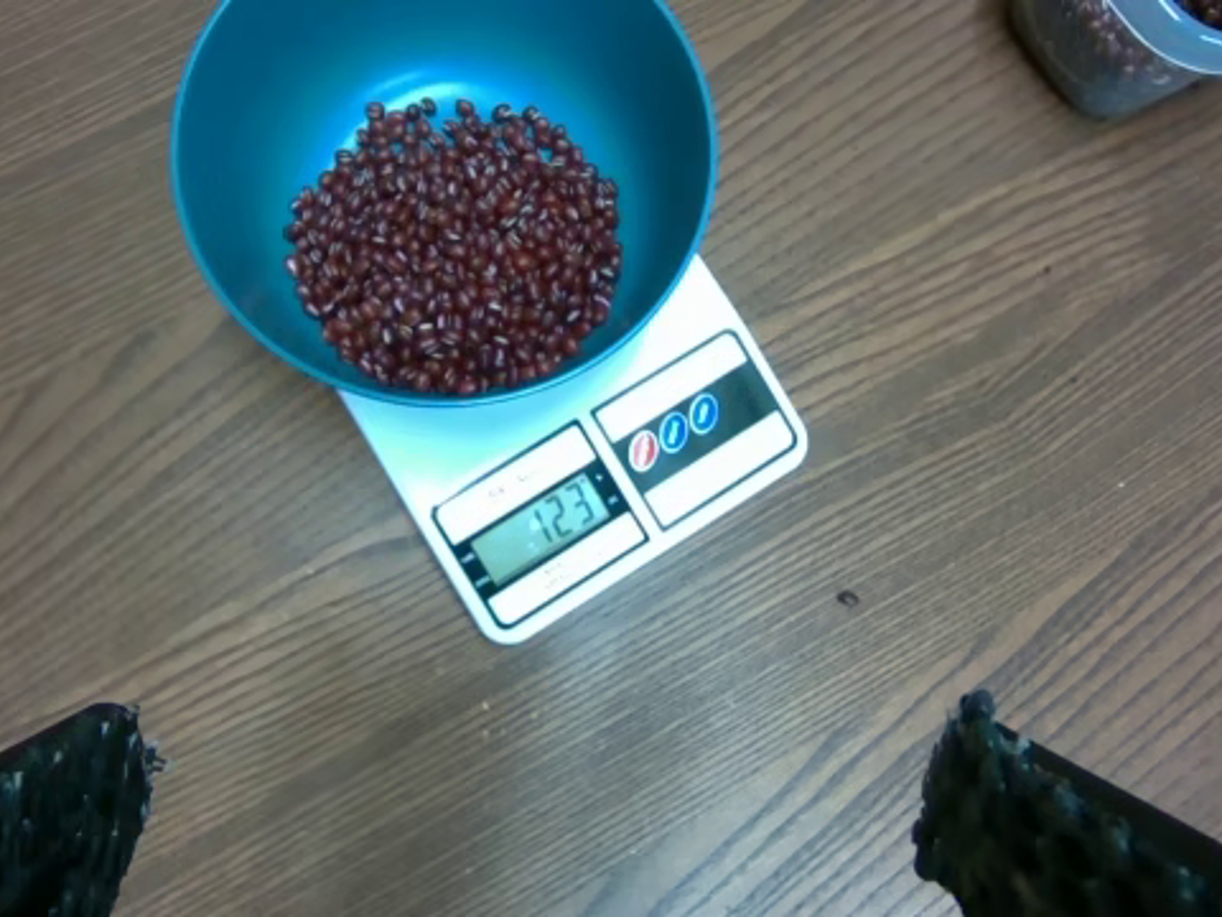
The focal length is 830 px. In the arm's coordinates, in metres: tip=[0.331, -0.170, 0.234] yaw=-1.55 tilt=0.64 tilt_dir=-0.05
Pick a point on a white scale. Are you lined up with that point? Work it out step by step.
White scale: at (561, 482)
Going straight down, the gripper lands at: (514, 654)
Error right in the image ≈ 0.016 m
Error up in the image ≈ 0.066 m
Image right, in the arm's axes = (cos(yaw), sin(yaw)) = (cos(-1.55), sin(-1.55)) = (0.021, -1.000)
Image up, in the arm's axes = (-sin(yaw), cos(yaw)) = (1.000, 0.021)
Move = error right * image right + error up * image up = 0.016 * (0.021, -1.000) + 0.066 * (1.000, 0.021) = (0.066, -0.015) m
New position = tip + move = (0.331, -0.170) + (0.066, -0.015) = (0.397, -0.185) m
Distance to move = sqrt(0.066^2 + (-0.015)^2) = 0.068 m
Lined up (within 0.02 m)? 0.068 >= 0.02, so no
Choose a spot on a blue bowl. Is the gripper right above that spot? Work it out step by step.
Blue bowl: at (296, 59)
Going straight down, the gripper lands at: (514, 654)
Error right in the image ≈ -0.083 m
Error up in the image ≈ 0.206 m
Image right, in the arm's axes = (cos(yaw), sin(yaw)) = (cos(-1.55), sin(-1.55)) = (0.021, -1.000)
Image up, in the arm's axes = (-sin(yaw), cos(yaw)) = (1.000, 0.021)
Move = error right * image right + error up * image up = -0.083 * (0.021, -1.000) + 0.206 * (1.000, 0.021) = (0.204, 0.087) m
New position = tip + move = (0.331, -0.170) + (0.204, 0.087) = (0.535, -0.083) m
Distance to move = sqrt(0.204^2 + 0.087^2) = 0.222 m
Lined up (within 0.02 m)? 0.222 >= 0.02, so no
